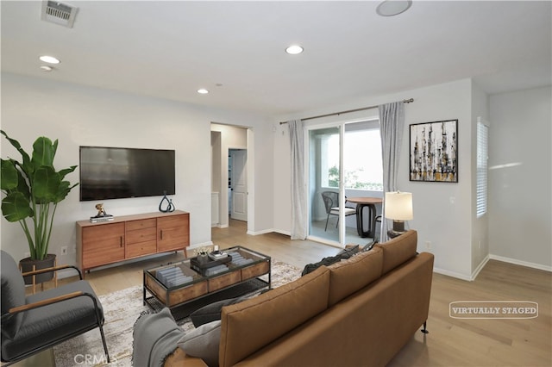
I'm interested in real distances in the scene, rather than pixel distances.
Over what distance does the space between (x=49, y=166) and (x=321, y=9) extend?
10.8ft

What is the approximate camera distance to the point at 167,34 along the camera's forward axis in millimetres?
2430

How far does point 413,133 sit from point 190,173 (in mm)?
3705

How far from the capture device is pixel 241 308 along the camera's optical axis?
1152mm

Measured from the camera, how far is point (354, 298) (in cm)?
166

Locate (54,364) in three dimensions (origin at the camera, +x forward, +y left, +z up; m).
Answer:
(2.13, 1.68, -1.37)

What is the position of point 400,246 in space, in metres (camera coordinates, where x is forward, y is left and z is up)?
(2.19, -0.97, -0.49)

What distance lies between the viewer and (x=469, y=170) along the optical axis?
3.67m

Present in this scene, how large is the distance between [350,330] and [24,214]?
3.59 m

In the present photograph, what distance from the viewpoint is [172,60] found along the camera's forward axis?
9.89 feet

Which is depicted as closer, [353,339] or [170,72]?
[353,339]

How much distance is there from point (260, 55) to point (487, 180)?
4.07m

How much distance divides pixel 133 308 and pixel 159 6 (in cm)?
279

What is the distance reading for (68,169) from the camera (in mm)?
3443

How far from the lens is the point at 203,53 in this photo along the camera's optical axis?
2.84 meters

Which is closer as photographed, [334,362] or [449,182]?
[334,362]

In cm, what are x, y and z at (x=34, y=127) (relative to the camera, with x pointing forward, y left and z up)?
(359, 307, 72)

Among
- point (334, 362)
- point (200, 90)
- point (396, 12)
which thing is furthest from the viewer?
point (200, 90)

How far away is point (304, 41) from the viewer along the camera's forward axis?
2582 mm

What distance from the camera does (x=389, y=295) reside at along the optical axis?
6.09 feet

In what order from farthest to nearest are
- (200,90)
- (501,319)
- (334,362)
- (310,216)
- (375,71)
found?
1. (310,216)
2. (200,90)
3. (375,71)
4. (501,319)
5. (334,362)

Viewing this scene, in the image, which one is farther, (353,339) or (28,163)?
(28,163)

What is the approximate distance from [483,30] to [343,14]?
1.27 meters
